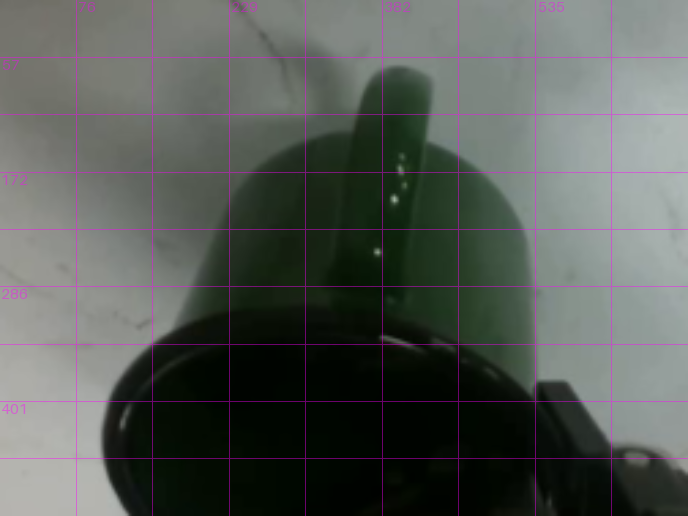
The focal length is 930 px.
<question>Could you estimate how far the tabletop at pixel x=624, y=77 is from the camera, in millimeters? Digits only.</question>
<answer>226</answer>
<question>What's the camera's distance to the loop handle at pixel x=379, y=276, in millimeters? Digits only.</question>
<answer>139</answer>
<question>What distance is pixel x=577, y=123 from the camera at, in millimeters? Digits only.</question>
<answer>233</answer>
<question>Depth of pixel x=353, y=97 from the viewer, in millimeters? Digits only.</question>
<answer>237</answer>
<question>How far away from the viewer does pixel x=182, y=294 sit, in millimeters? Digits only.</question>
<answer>272</answer>
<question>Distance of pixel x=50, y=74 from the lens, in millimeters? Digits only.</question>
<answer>243</answer>
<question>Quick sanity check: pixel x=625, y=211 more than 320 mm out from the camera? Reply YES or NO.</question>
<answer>NO</answer>
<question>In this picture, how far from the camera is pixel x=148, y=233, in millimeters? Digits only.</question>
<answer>263</answer>
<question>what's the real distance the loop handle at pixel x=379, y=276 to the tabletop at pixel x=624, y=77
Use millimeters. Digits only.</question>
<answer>118</answer>
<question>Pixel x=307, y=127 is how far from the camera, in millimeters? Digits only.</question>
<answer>242</answer>
